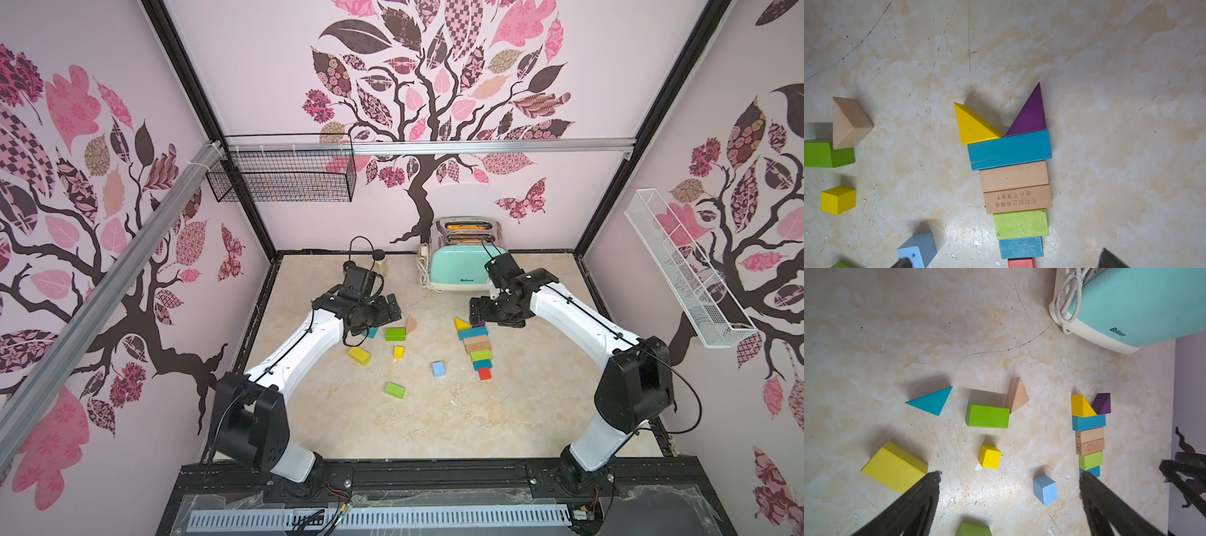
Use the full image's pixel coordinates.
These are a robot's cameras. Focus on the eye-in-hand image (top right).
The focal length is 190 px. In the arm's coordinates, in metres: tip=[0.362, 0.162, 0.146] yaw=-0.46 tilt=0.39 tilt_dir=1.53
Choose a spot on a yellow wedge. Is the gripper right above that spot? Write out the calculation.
Yellow wedge: pixel (974, 126)
Spot straight below the gripper: (1025, 195)
Gap right in the picture ≈ -0.052 m
Gap up in the picture ≈ 0.069 m
Picture right, in the arm's axes = (cos(yaw), sin(yaw)) = (cos(-0.46), sin(-0.46)) = (0.896, -0.444)
Picture up, in the arm's axes = (-sin(yaw), cos(yaw)) = (0.444, 0.896)
Move = gap right * picture right + gap up * picture up = -0.052 * (0.896, -0.444) + 0.069 * (0.444, 0.896) = (-0.016, 0.085) m
Goal = tip + move = (0.362, 0.162) + (-0.016, 0.085) = (0.346, 0.247) m
Distance to move = sqrt((-0.016)^2 + 0.085^2) = 0.086 m
Lined up (within 0.02 m)? 0.086 >= 0.02, so no
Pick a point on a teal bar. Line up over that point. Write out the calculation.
Teal bar: pixel (1010, 149)
Spot straight below the gripper: (1025, 195)
Gap right in the picture ≈ -0.017 m
Gap up in the picture ≈ 0.046 m
Picture right, in the arm's axes = (cos(yaw), sin(yaw)) = (cos(-0.46), sin(-0.46)) = (0.896, -0.444)
Picture up, in the arm's axes = (-sin(yaw), cos(yaw)) = (0.444, 0.896)
Move = gap right * picture right + gap up * picture up = -0.017 * (0.896, -0.444) + 0.046 * (0.444, 0.896) = (0.005, 0.049) m
Goal = tip + move = (0.362, 0.162) + (0.005, 0.049) = (0.367, 0.211) m
Distance to move = sqrt(0.005^2 + 0.049^2) = 0.049 m
Already lined up (within 0.02 m)? 0.049 >= 0.02, so no
